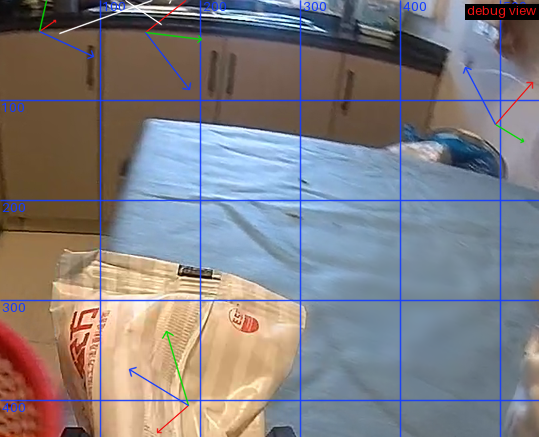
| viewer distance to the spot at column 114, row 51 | 139.3 cm |
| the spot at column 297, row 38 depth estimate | 145.2 cm |
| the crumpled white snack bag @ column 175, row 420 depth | 9.8 cm |
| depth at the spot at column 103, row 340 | 10.7 cm |
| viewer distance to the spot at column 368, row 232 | 44.0 cm |
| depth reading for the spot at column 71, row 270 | 13.4 cm |
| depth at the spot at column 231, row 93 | 150.1 cm |
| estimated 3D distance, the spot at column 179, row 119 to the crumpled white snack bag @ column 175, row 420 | 148.5 cm |
